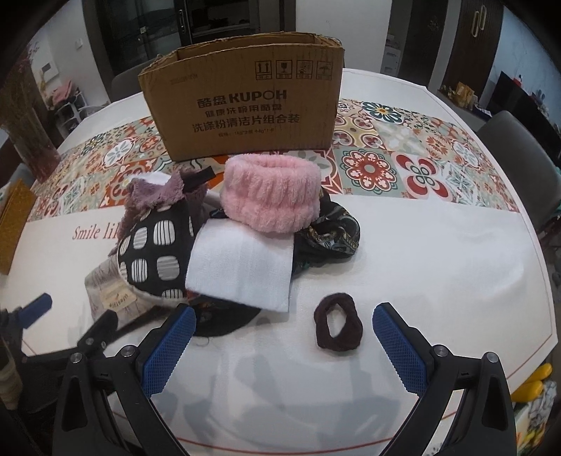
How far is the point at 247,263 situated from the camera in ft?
0.534

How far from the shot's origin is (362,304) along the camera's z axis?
0.184m

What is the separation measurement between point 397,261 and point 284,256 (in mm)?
120

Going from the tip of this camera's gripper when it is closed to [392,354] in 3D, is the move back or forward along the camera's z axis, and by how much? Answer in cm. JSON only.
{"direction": "back", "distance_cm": 4.7}

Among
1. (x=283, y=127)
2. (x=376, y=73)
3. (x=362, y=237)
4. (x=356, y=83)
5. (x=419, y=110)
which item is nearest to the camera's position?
(x=362, y=237)

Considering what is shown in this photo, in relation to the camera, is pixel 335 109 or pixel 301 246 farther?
pixel 335 109

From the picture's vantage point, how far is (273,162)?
0.181 m

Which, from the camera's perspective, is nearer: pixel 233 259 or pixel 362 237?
pixel 233 259

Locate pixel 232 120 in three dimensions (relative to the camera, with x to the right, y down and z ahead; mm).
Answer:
(-63, -149, 232)

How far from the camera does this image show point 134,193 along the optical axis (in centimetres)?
15.1

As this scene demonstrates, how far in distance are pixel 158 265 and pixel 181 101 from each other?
193 mm

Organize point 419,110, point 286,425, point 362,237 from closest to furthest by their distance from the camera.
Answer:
1. point 286,425
2. point 362,237
3. point 419,110

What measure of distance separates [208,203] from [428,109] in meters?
0.611

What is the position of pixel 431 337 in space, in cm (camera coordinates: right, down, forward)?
(14.6, 9.5, 16.2)

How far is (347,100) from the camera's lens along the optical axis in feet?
1.254

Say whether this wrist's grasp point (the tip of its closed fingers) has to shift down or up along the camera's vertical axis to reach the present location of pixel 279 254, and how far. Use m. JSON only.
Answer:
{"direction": "up", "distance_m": 0.026}

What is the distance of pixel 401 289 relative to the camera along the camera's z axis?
0.189 m

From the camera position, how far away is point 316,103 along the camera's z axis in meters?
0.215

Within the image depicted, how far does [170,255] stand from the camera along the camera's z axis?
0.458ft

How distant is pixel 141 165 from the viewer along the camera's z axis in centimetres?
29.2

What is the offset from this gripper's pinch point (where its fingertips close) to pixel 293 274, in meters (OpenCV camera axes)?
(0.008, -0.007, 0.068)

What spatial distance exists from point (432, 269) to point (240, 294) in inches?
7.89

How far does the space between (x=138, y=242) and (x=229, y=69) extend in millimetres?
193

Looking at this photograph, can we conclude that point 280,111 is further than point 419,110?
No

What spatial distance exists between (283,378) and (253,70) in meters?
0.296

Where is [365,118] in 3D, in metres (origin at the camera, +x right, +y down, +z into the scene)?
(0.155, -0.234, 0.343)

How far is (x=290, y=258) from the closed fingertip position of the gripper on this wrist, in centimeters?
5.8
